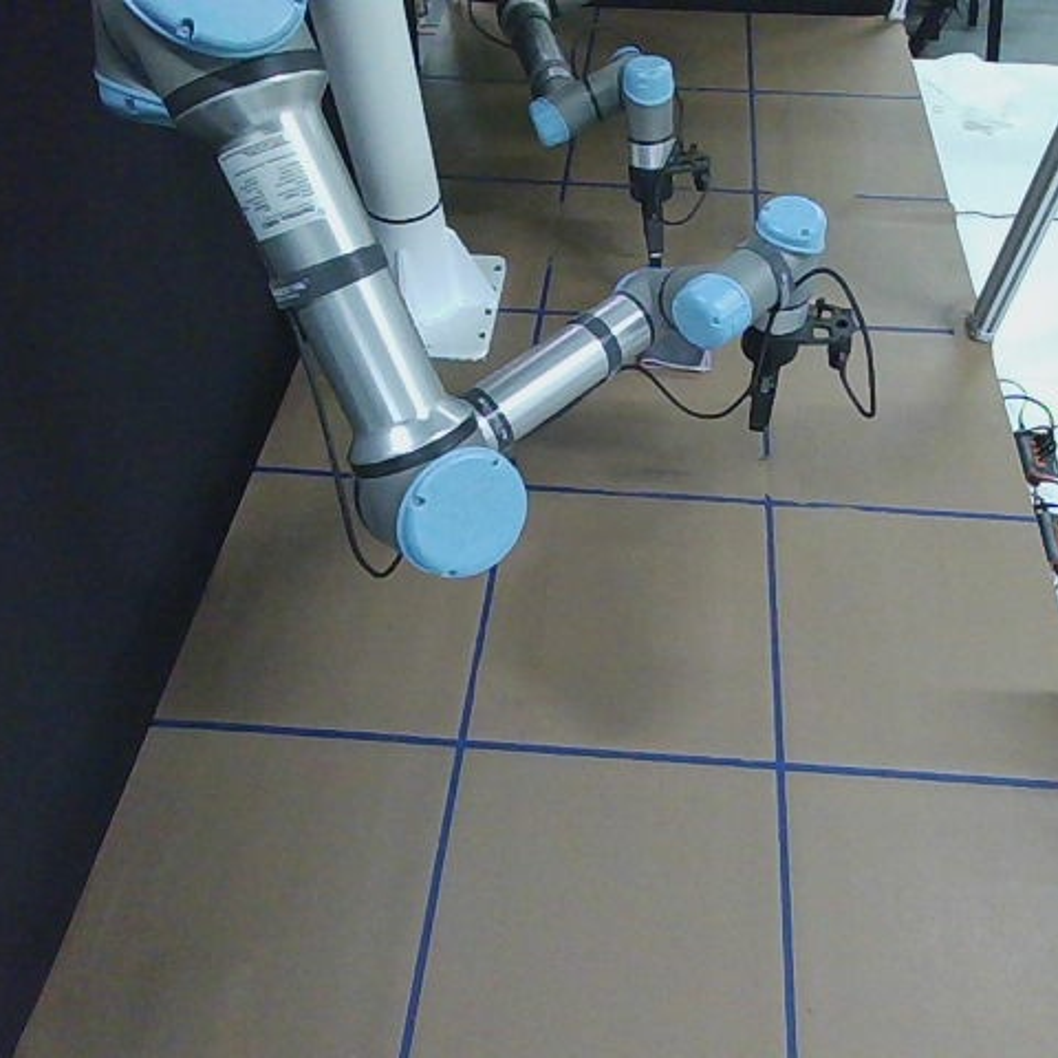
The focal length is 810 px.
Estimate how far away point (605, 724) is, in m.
1.037
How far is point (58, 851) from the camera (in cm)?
102.7
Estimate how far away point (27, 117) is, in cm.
83.2
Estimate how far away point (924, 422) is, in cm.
133.1
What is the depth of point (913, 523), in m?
1.213
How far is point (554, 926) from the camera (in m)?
0.906
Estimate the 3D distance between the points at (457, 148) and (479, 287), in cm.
52.8
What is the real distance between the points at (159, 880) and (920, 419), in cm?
123.8
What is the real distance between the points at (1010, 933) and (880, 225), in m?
1.281
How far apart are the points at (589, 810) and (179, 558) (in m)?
0.751
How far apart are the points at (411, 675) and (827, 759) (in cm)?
54.5
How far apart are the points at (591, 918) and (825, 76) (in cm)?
192.4
